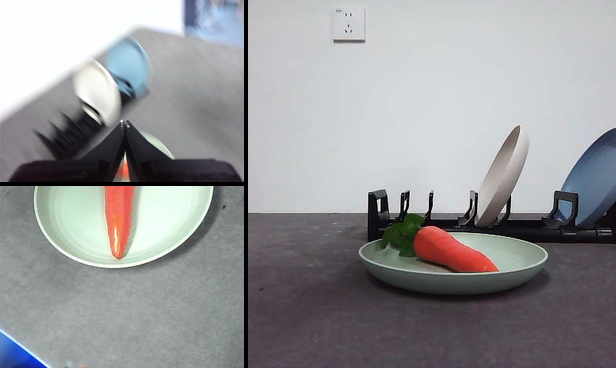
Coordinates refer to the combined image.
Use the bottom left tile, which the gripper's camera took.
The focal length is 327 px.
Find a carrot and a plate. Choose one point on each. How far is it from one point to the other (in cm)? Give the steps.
Carrot: pixel (120, 191), depth ≈ 35.6 cm
Plate: pixel (164, 203), depth ≈ 37.3 cm
Difference in the image plane ≈ 5.3 cm
Depth difference = 37.3 − 35.6 = 1.7 cm
Total distance = √(difference in the image plane² + depth difference²) = √(5.3² + 1.7²) = 5.6 cm
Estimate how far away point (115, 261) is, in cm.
35.7
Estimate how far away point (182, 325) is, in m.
0.33
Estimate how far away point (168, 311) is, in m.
0.34
